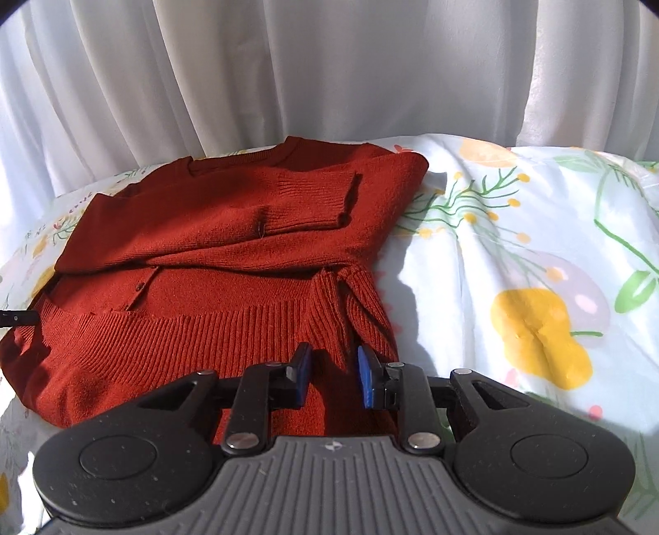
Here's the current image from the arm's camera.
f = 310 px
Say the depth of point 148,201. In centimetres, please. about 31.7 centimetres
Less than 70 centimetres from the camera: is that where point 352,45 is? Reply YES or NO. YES
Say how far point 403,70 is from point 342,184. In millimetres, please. about 226 millimetres
